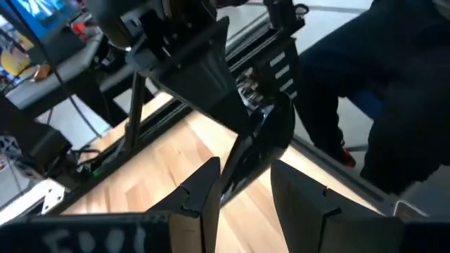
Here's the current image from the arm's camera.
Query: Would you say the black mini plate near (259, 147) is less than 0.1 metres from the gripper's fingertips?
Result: Yes.
